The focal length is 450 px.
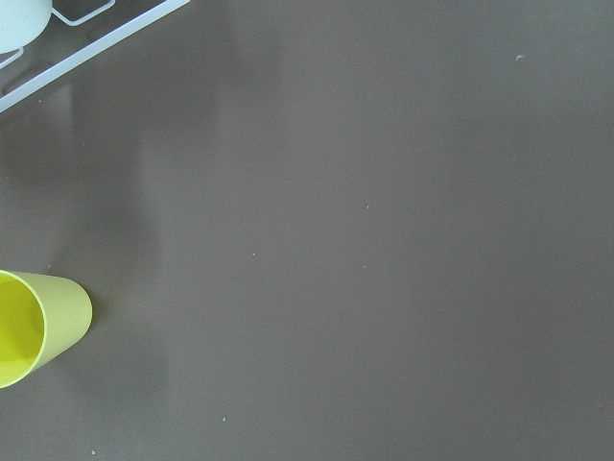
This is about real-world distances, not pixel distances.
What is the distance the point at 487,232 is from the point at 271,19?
0.825 ft

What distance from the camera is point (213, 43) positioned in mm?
373

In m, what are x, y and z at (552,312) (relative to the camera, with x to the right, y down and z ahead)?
(0.198, 0.064, 0.360)

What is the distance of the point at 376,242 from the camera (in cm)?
36.4

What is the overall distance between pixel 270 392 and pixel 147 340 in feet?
0.355

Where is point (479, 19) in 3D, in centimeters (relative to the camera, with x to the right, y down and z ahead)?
(14.3, -17.8, 37.1)

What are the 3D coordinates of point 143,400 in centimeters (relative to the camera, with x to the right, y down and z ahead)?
(-13.3, 13.5, 36.1)

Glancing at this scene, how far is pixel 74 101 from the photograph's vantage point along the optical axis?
0.372 meters

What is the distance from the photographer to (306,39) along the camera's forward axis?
0.372 m

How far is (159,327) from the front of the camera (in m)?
0.363

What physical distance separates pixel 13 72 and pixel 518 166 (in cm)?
42.7

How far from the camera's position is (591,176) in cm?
36.5

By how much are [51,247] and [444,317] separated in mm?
327

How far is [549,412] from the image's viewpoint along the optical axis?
0.357m

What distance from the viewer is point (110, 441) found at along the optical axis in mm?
360

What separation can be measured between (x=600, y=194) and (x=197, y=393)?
14.40 inches

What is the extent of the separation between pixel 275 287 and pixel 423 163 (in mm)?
158

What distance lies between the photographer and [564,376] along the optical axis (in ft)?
1.175
